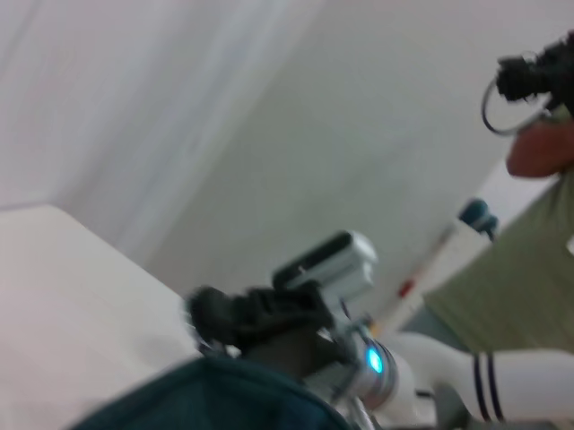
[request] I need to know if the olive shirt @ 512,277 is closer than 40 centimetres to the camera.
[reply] nope
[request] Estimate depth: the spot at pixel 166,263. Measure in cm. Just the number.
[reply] 158.2
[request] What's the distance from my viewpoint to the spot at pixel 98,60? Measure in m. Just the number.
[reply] 0.610
